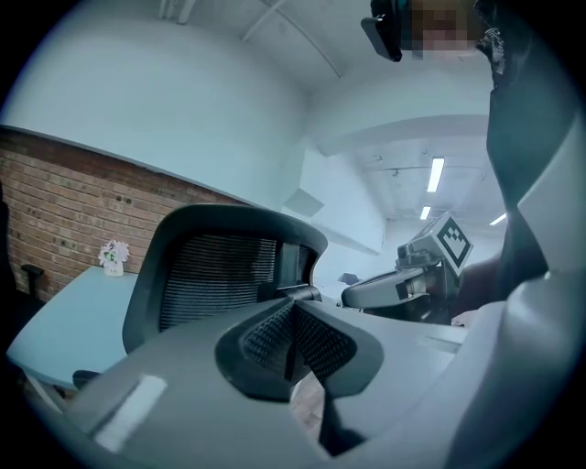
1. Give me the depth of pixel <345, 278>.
Pixel <345, 278> sits about 226.7 centimetres away.
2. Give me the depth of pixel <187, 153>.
Pixel <187, 153> sits about 70.5 centimetres away.
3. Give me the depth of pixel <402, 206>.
Pixel <402, 206> sits about 332.6 centimetres away.
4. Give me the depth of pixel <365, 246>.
Pixel <365, 246> sits about 285.0 centimetres away.
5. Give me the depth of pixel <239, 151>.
Pixel <239, 151> sits about 96.2 centimetres away.
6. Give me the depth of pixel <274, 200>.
Pixel <274, 200> sits about 124.6 centimetres away.
